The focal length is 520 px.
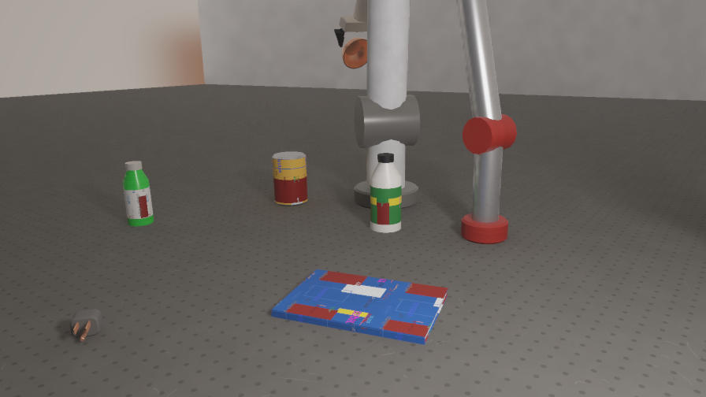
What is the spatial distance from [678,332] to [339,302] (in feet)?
1.33

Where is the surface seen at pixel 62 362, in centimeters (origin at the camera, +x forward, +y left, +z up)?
(56.9, 31.8, -18.0)

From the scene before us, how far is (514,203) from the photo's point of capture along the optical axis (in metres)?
1.13

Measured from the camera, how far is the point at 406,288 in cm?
71.2

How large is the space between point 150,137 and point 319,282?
1669 millimetres

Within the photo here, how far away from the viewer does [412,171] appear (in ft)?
4.79

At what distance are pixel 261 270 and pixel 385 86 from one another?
47.0 cm

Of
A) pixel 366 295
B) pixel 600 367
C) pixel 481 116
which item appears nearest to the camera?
pixel 600 367

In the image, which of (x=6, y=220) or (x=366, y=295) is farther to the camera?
(x=6, y=220)

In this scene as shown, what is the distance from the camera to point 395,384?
523 mm

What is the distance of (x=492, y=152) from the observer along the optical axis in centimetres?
86.7

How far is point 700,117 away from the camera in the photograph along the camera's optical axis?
97.25 inches

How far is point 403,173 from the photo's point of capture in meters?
1.13

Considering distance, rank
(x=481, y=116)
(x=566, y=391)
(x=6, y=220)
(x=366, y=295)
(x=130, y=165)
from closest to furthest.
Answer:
(x=566, y=391), (x=366, y=295), (x=481, y=116), (x=130, y=165), (x=6, y=220)

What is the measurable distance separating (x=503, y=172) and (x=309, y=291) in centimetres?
87.6

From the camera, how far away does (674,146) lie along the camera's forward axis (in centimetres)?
175.2

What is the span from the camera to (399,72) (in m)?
1.05

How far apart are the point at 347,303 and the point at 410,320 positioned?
3.54 inches

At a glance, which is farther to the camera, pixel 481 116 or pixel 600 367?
pixel 481 116

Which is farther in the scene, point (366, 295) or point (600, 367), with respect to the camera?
point (366, 295)

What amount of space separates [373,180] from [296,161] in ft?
0.77

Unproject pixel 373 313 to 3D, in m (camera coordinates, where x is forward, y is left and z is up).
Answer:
(0.646, -0.026, -0.143)

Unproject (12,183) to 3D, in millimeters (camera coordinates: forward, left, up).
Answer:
(1391, 913, 39)
